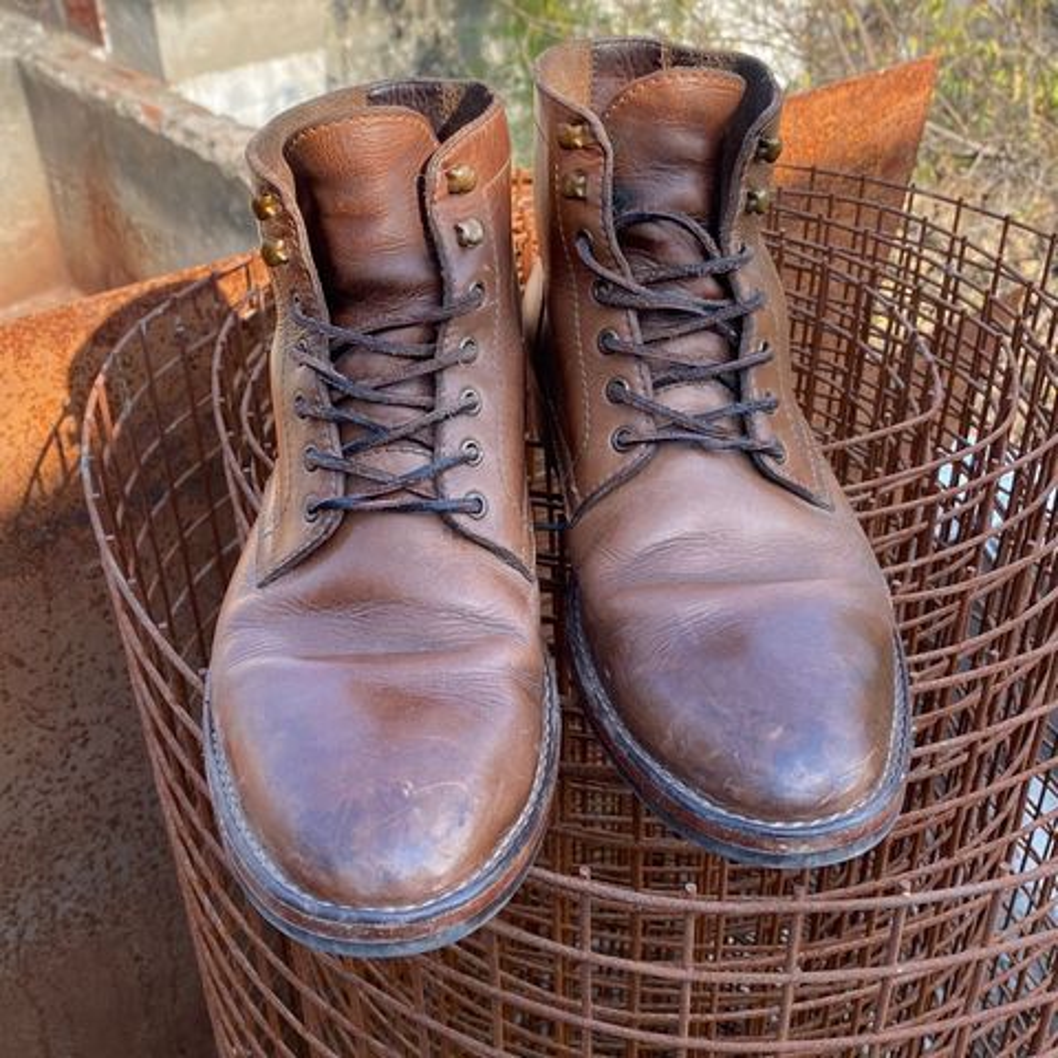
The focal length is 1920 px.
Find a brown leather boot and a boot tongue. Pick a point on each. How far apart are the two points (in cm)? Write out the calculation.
Brown leather boot: at (386, 538), depth ≈ 61.4 cm
Boot tongue: at (371, 252), depth ≈ 64.2 cm
Gap in the image plane ≈ 9.6 cm
Depth gap = 64.2 - 61.4 = 2.8 cm
Distance = sqrt(gap in the image plane^2 + depth gap^2) = sqrt(9.6^2 + 2.8^2) = 10.0 cm
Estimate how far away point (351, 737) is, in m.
0.561
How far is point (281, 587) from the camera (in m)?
0.615
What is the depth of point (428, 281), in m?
0.652
